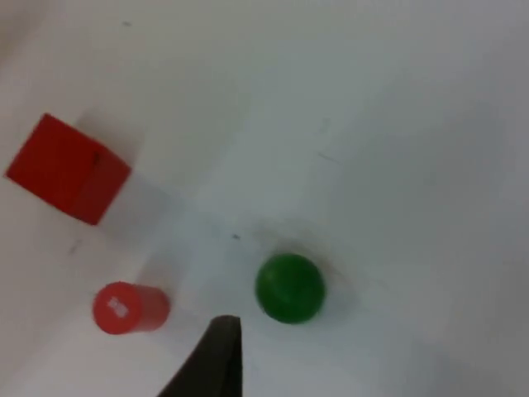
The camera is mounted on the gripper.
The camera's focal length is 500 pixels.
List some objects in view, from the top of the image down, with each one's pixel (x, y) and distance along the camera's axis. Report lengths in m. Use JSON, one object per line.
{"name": "red cube", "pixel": [70, 170], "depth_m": 0.317}
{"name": "green ball", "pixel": [290, 289], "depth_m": 0.303}
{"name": "red cylinder", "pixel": [119, 308], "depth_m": 0.284}

